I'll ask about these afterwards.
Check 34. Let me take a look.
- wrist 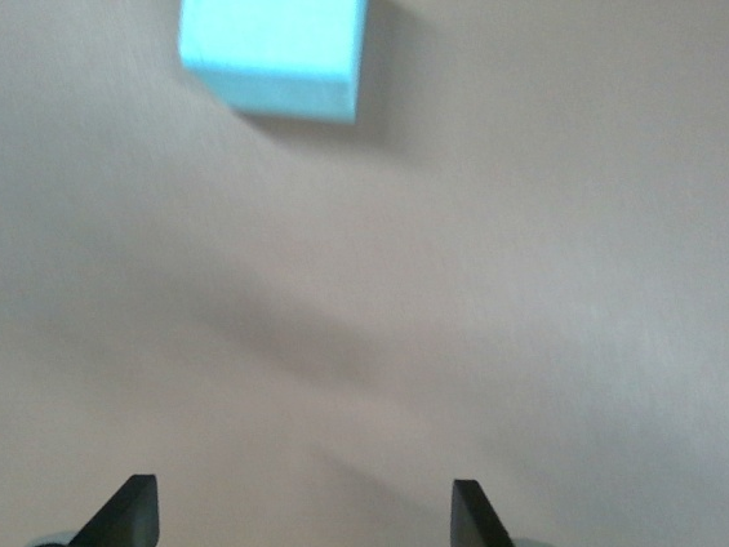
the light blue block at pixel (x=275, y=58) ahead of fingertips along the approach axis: 15 millimeters
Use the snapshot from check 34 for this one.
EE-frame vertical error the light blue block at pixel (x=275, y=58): up 147 millimeters
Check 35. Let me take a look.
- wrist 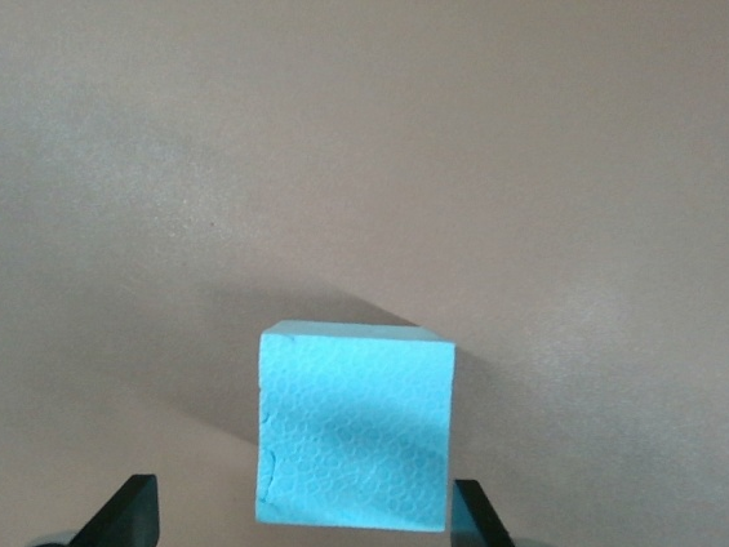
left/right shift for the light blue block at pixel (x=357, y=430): right 17 millimeters
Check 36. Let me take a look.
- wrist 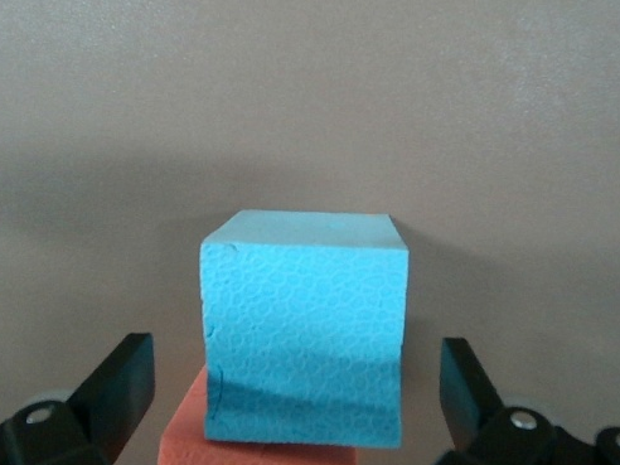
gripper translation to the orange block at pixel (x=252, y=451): left 10 millimeters, then down 9 millimeters, then back 34 millimeters
